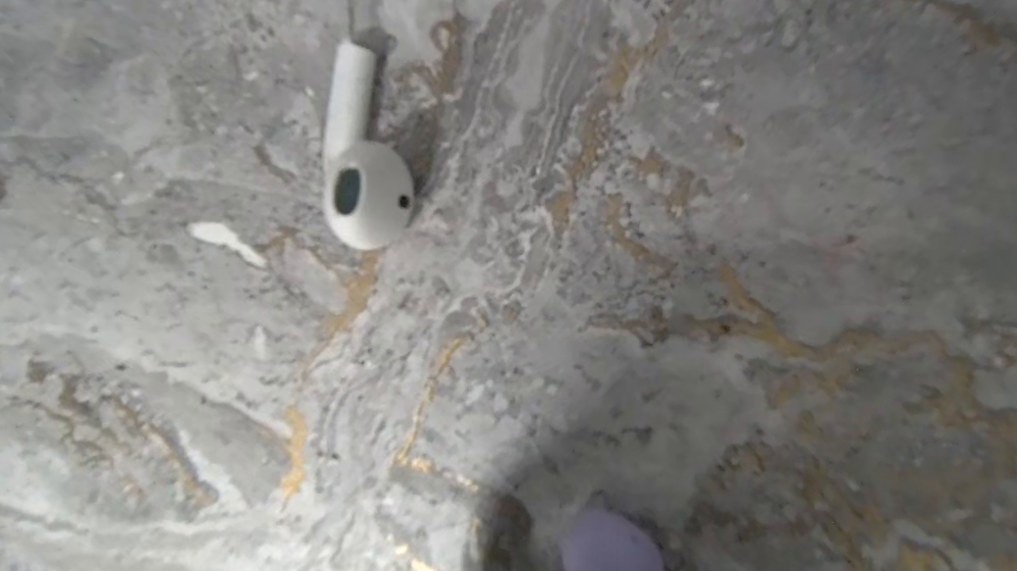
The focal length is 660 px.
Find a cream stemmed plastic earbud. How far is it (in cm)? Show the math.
Pixel: (370, 181)
Edges: (366, 49), (370, 249)
Apparent size = √((370 − 366)² + (249 − 49)²) = 200 px
Actual size ≈ 3.2 cm
Depth = focal length × actual size / apparent size = 660 × 3.2 / 200 = 10.6 cm
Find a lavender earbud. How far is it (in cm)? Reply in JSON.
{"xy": [612, 556], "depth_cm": 10.5}
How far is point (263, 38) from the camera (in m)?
0.114
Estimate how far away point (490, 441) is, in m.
0.110
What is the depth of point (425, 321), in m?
0.111
